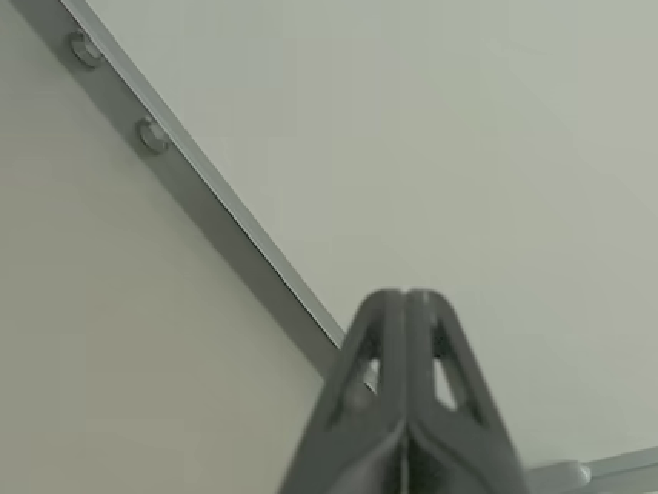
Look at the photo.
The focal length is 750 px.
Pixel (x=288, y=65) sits 27 inches from the camera.
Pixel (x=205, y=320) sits 32 inches from the camera.
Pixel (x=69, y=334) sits 26 inches from the camera.
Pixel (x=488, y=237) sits 29 inches from the camera.
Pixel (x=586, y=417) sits 33 inches from the camera.
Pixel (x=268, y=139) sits 29 inches from the camera.
